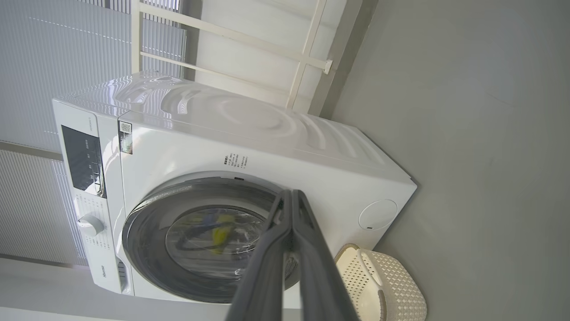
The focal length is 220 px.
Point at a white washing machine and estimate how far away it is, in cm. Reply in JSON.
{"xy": [187, 153], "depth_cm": 42.5}
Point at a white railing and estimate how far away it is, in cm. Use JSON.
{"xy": [287, 54], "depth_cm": 103.5}
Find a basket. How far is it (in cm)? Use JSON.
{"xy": [386, 297], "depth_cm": 42.1}
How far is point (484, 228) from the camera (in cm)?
38.7
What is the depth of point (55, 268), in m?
1.602
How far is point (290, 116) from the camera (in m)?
0.676
